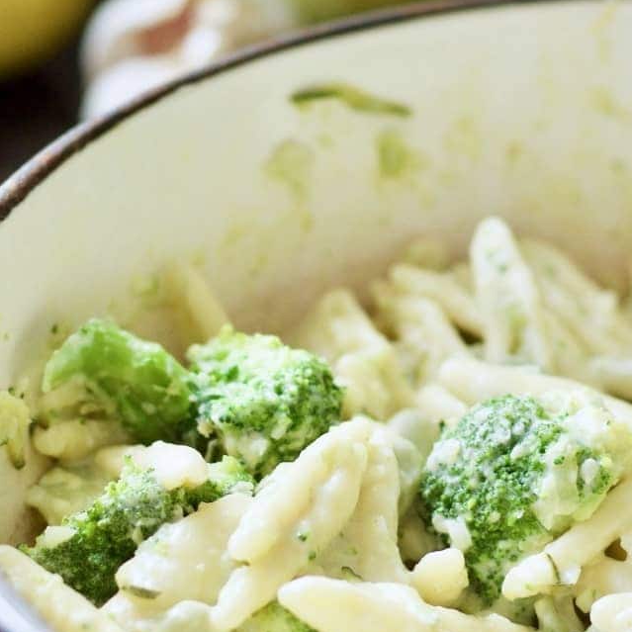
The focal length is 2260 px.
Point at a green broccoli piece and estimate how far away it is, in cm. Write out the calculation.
Location: (125, 524)
Endpoints: (45, 569), (233, 460)
Size in pixels = √((233 − 45)² + (569 − 460)²) = 217 px
True size ≈ 3.9 cm
Distance from the camera = focal length × true size / size in pixels = 2260 × 3.9 / 217 = 40.6 cm
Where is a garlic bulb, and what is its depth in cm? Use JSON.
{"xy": [177, 20], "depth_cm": 60.5}
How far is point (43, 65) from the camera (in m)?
0.644
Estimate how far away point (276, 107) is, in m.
0.472
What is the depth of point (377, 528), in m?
0.411
